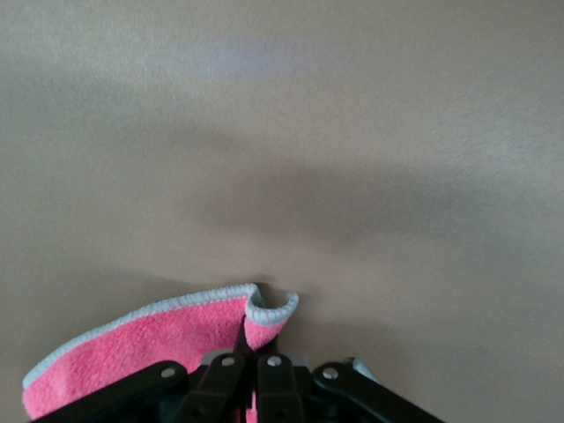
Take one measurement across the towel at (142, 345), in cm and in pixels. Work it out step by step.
True size ≈ 13.6 cm
Endpoints: (22, 382), (297, 299)
Size in pixels = √((297 − 22)² + (382 − 299)²) = 287 px
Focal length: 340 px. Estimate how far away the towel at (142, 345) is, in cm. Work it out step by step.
Depth = focal length × true size ÷ size in pixels = 340 × 13.6 ÷ 287 = 16.1 cm
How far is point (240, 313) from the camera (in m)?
0.150
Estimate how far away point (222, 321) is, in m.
0.151
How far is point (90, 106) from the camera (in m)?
0.135
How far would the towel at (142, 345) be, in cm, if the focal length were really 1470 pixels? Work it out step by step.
Depth = focal length × true size ÷ size in pixels = 1470 × 13.6 ÷ 287 = 69.7 cm
